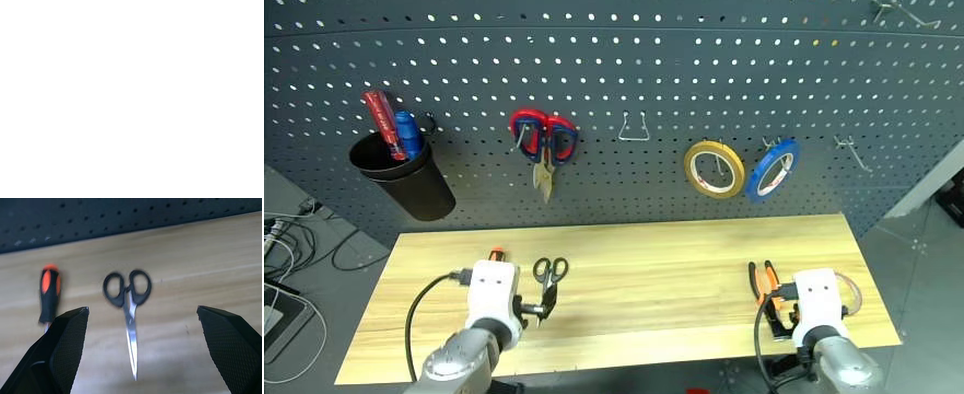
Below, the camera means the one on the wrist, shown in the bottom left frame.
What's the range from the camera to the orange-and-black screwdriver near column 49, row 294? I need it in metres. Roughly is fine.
0.22
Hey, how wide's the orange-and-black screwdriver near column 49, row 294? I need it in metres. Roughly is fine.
0.03
